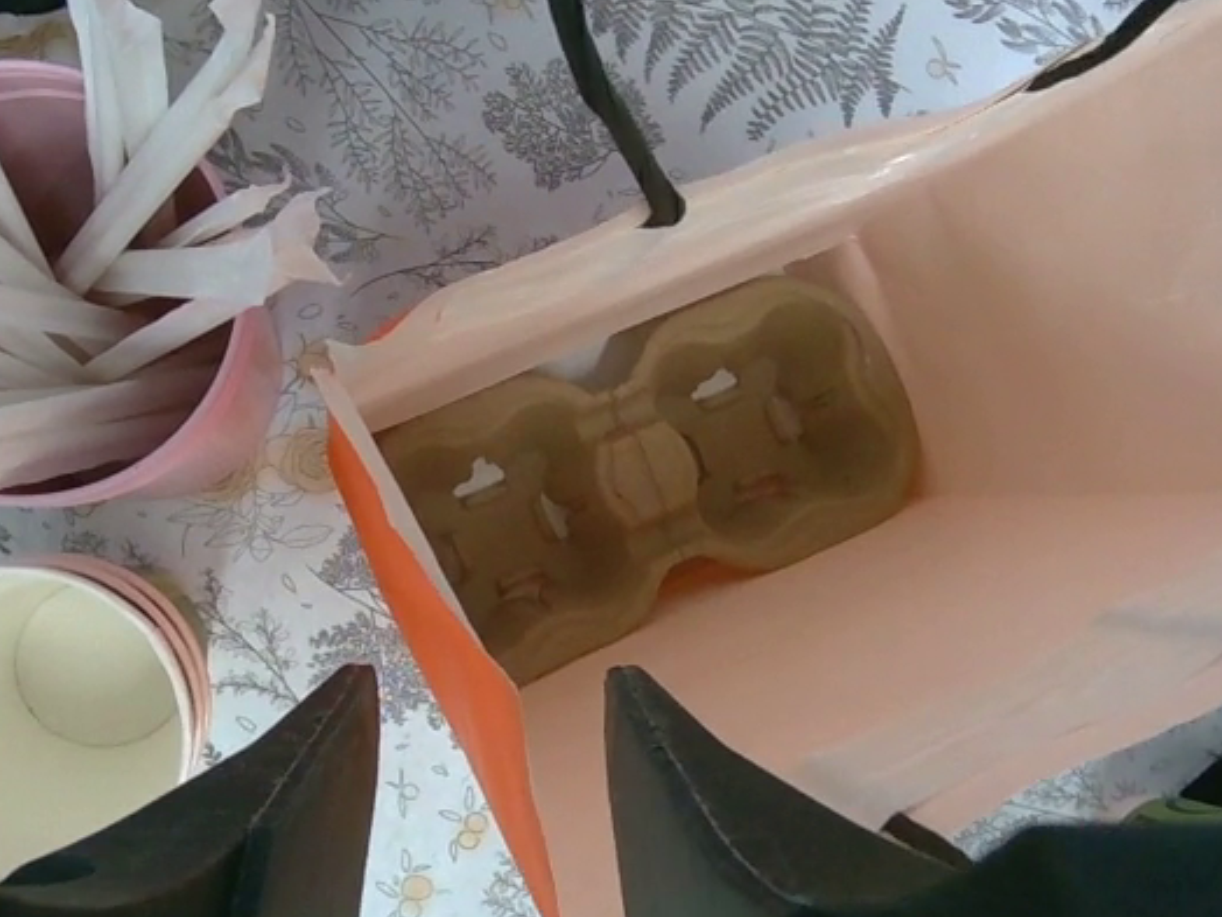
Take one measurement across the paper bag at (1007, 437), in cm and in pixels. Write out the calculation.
Actual span ≈ 13.5 cm
Edge pixels: (859, 135), (1153, 734)
Apparent span = √((1153 − 859)² + (734 − 135)²) = 667 px
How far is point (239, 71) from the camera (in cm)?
20.4
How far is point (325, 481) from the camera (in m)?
0.406
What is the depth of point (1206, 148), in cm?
22.2
